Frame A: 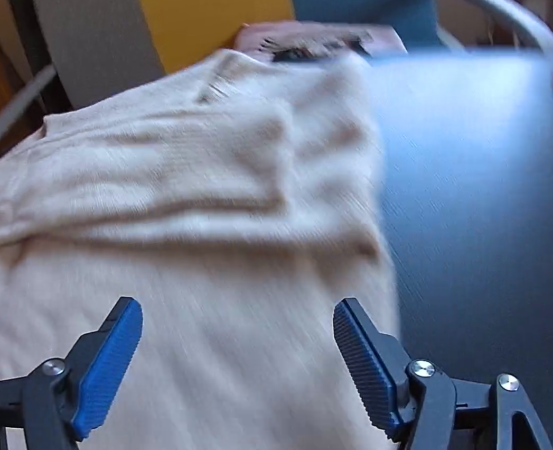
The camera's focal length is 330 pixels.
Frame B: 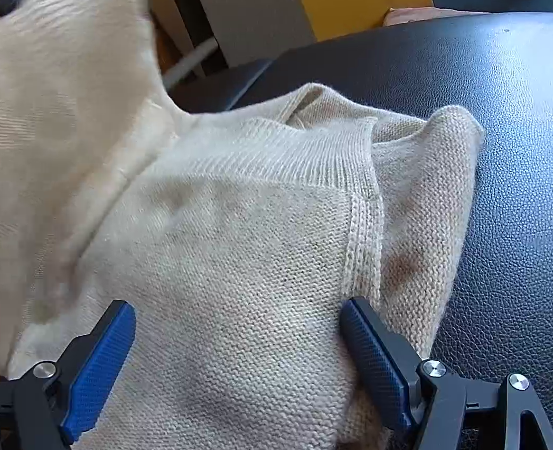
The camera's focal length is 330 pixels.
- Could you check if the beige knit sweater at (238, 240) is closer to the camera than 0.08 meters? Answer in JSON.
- {"value": false}
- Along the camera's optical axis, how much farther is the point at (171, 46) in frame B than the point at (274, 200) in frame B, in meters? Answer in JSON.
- {"value_m": 1.27}
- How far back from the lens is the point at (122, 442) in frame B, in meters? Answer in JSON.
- {"value_m": 0.09}
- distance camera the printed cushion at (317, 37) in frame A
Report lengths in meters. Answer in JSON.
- {"value_m": 0.67}
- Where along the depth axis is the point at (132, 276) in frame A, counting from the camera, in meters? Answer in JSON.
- {"value_m": 0.20}
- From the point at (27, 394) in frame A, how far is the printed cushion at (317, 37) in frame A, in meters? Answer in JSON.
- {"value_m": 0.79}
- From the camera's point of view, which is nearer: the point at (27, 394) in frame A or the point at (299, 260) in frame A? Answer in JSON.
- {"value": "point at (27, 394) in frame A"}
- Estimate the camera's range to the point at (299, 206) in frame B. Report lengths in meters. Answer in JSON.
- {"value_m": 0.13}
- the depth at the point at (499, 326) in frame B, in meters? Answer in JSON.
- {"value_m": 0.09}
